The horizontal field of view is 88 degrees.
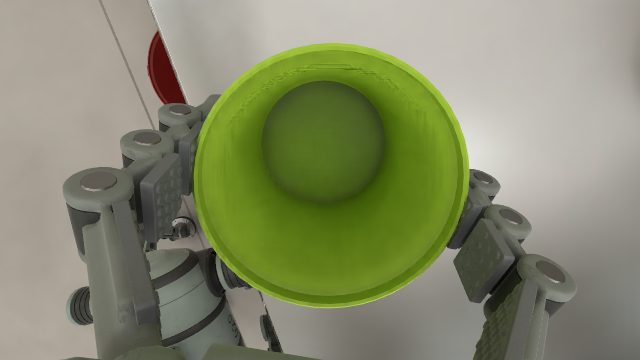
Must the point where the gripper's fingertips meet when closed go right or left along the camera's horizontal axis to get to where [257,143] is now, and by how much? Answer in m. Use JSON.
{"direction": "left", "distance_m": 0.041}

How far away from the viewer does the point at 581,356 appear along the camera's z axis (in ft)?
1.169

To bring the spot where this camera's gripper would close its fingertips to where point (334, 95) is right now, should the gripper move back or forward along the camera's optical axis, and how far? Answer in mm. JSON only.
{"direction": "forward", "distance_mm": 43}

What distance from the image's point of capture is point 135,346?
6.0 cm

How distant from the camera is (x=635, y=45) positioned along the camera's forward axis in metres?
0.266

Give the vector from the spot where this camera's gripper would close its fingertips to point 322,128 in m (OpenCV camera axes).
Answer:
(-0.003, -0.017, 0.048)

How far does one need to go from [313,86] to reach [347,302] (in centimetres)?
11.9

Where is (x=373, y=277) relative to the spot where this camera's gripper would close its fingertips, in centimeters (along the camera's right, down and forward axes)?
(1.7, 5.4, -1.2)

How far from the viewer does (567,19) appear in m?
0.259

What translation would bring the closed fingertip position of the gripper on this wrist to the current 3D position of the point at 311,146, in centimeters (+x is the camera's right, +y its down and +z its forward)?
(-1.0, -0.7, 5.2)

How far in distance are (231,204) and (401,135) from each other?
90mm

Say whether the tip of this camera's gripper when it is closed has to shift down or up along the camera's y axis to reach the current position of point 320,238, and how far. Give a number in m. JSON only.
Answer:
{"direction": "down", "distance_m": 0.044}

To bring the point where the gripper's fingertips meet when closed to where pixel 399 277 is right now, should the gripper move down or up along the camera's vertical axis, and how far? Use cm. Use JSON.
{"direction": "down", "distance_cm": 5.3}

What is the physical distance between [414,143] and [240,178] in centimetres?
8.3

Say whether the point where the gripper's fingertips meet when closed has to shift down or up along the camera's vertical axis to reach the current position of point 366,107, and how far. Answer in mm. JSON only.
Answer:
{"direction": "up", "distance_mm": 29}

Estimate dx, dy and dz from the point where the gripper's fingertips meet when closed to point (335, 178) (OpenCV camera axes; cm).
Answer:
(0.5, 1.2, 5.8)

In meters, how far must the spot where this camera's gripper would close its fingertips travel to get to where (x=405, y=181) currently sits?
0.043

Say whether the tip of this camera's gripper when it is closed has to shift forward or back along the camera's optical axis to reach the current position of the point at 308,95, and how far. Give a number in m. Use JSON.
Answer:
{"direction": "forward", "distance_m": 0.043}

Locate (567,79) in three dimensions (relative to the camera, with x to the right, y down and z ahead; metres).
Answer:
(0.204, -0.083, 0.272)

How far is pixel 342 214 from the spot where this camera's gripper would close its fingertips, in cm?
5.6
